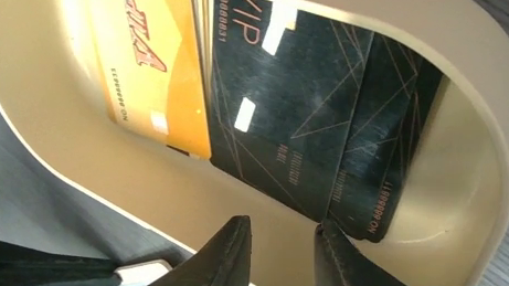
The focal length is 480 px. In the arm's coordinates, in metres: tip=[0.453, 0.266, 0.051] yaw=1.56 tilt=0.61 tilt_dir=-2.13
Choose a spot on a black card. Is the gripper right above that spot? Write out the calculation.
Black card: pixel (289, 55)
Going straight down, the gripper lands at: (318, 183)
Offset right in the image ≈ -0.009 m
Offset up in the image ≈ 0.046 m
Image right, in the arm's axes = (cos(yaw), sin(yaw)) = (cos(1.56), sin(1.56)) = (0.011, 1.000)
Image up, in the arm's axes = (-sin(yaw), cos(yaw)) = (-1.000, 0.011)
Move = offset right × image right + offset up × image up = -0.009 × (0.011, 1.000) + 0.046 × (-1.000, 0.011) = (-0.046, -0.008) m
New position = tip + move = (0.453, 0.266) + (-0.046, -0.008) = (0.407, 0.258) m
Length of the move = √((-0.046)² + (-0.008)²) = 0.047 m
Lined up (within 0.02 m)? 0.047 ≥ 0.02, so no
